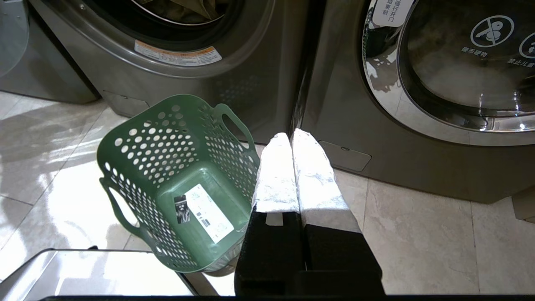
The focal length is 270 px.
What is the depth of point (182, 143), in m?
0.804
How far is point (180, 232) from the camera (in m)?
0.816
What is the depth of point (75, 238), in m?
0.801
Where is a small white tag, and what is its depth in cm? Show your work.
Position in the image: (394, 17)
Opposite edges: (373, 13), (407, 13)
Size in pixels = 407 - 373 = 34 px
Actual size ≈ 5.3 cm
Depth = focal length * actual size / size in pixels = 270 * 5.3 / 34 = 42.1 cm
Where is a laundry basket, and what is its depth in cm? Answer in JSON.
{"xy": [179, 167], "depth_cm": 87.2}
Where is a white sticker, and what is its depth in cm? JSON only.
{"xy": [199, 57], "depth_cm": 71.0}
